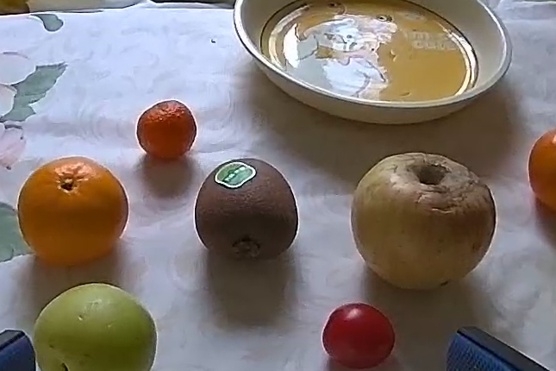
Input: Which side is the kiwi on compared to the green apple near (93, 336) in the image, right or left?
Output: Right
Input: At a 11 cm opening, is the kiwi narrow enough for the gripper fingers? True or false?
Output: True
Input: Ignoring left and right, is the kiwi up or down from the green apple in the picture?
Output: Up
